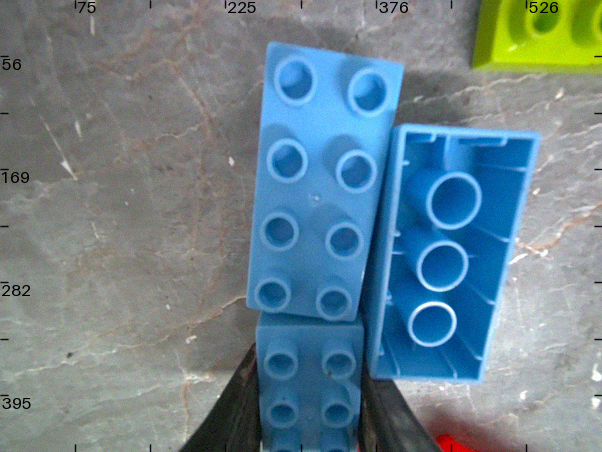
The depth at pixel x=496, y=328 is 94 millimeters.
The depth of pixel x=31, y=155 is 84 millimeters.
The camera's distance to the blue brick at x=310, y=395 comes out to 77 millimeters.
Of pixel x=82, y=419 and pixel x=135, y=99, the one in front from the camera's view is pixel x=135, y=99.
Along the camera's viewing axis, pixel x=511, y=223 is 59 millimeters out.
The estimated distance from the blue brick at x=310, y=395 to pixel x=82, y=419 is 105 millimeters.
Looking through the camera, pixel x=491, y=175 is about 63 millimeters away.
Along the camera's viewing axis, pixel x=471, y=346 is 70 millimeters out.
